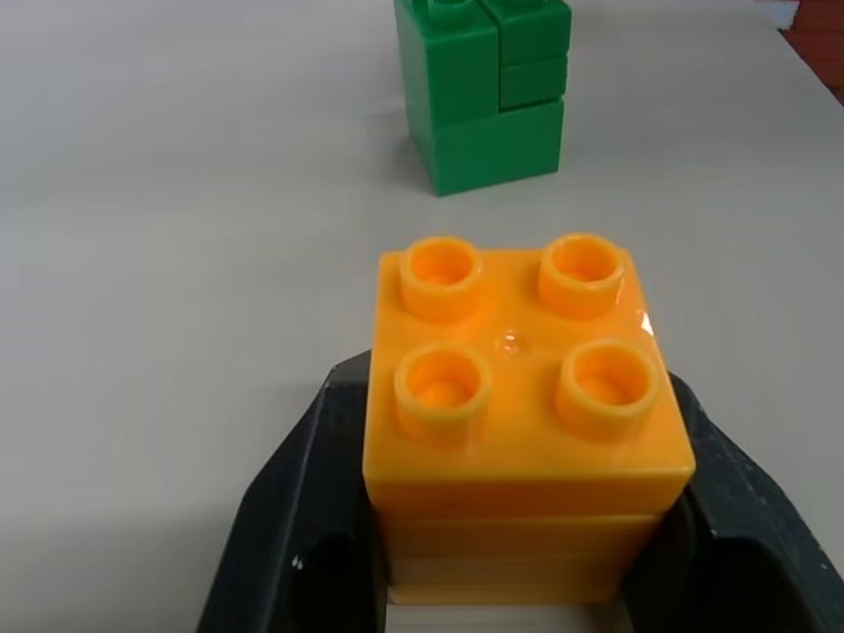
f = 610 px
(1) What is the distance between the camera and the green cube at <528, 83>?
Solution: 12.7cm
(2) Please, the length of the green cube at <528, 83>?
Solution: 1.4cm
